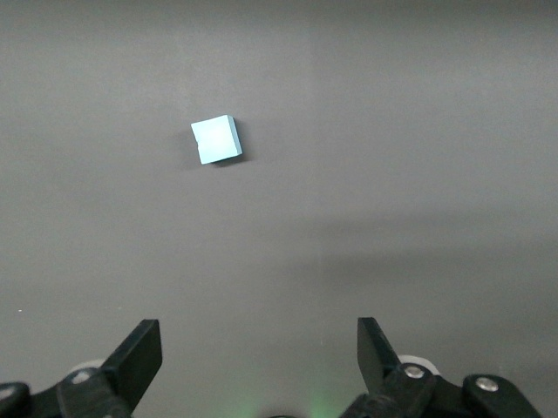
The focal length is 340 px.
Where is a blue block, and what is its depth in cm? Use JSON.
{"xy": [215, 134], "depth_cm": 51.6}
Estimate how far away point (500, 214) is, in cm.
60.5
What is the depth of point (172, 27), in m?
0.532
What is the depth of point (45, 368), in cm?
65.8
